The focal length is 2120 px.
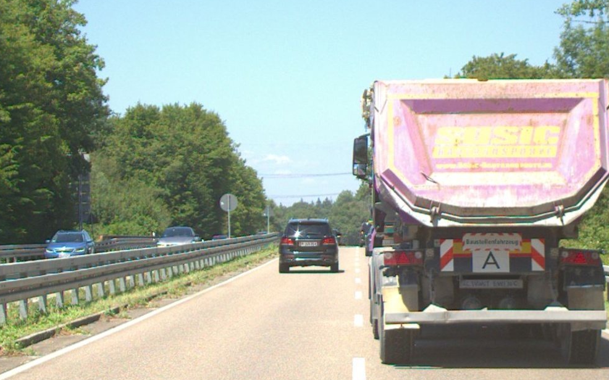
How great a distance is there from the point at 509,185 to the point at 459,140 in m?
0.70

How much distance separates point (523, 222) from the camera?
21101 mm

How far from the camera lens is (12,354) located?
24.7m

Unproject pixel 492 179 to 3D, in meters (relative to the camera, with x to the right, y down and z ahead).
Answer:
(1.88, -0.11, 21.20)

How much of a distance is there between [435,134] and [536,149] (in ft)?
3.38

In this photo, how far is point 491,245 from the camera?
2204cm

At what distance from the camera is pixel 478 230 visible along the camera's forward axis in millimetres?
21330

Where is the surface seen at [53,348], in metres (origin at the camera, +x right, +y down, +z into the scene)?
(-3.21, 2.02, 27.07)

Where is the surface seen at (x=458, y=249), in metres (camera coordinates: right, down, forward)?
(1.58, 0.61, 21.70)

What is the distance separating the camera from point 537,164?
69.9 feet

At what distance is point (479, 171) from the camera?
69.8 feet

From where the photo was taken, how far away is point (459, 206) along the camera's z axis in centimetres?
2114

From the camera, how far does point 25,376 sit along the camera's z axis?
2199 centimetres

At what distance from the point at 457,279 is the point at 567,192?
151 centimetres

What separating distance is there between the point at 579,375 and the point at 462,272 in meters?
1.63

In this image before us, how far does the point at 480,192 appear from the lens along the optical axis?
21.1 m
